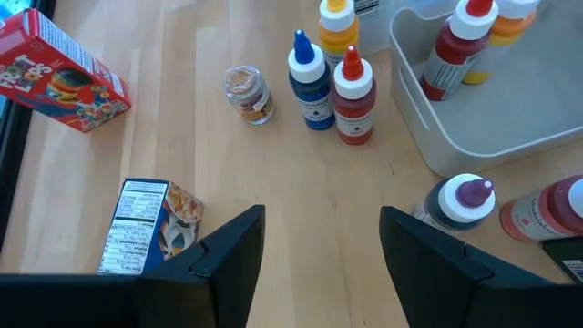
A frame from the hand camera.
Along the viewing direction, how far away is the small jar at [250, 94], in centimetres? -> I'd say 27.7 cm.
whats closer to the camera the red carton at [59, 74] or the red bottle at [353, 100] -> The red bottle, by the look of it.
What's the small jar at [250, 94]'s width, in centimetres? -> 4.0 cm, roughly.
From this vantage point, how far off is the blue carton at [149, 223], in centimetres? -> I'd say 22.4 cm.
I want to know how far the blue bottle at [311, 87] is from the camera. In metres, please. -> Approximately 0.235 m.
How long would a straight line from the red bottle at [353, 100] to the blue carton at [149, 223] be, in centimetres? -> Around 18.0 cm, point to point.
